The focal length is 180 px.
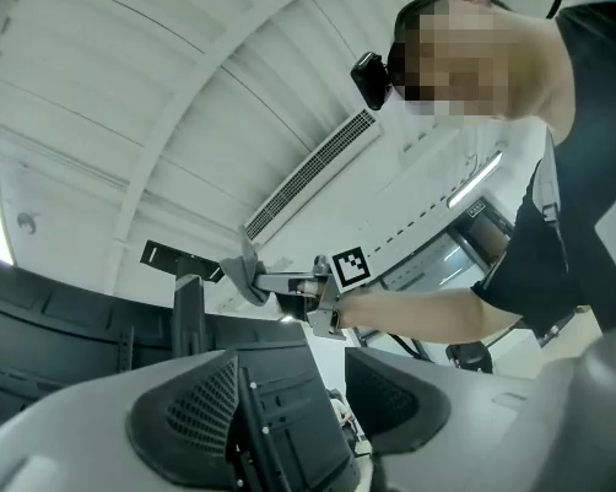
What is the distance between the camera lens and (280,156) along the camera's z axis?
4.817 feet

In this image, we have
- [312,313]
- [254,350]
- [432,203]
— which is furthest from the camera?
[432,203]

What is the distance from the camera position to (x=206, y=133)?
1107 millimetres

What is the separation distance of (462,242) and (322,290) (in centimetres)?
395.4

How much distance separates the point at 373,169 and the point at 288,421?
170.4cm

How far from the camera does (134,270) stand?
1.55m

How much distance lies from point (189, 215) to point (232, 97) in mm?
1048

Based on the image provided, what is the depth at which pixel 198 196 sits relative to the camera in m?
1.42

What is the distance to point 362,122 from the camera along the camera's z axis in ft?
3.93

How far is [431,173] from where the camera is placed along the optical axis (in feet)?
7.68

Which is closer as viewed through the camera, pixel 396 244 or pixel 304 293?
pixel 304 293

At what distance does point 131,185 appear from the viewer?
96.1 centimetres

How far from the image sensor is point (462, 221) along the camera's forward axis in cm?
309.5

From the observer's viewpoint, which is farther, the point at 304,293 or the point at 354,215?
the point at 354,215

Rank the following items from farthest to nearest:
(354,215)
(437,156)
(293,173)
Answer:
(437,156)
(354,215)
(293,173)

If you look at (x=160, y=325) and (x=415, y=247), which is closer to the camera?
(x=160, y=325)

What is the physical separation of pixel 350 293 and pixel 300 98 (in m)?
1.47

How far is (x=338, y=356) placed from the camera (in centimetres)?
314.3

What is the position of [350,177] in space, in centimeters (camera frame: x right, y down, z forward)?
(35.1, -56.7, 148.8)

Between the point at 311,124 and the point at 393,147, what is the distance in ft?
2.26

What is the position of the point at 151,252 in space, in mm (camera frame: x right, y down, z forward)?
(-427, 10, 409)

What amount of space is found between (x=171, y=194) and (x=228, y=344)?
1.42m

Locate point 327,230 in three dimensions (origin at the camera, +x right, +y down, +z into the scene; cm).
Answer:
(19.4, -16.4, 189.7)
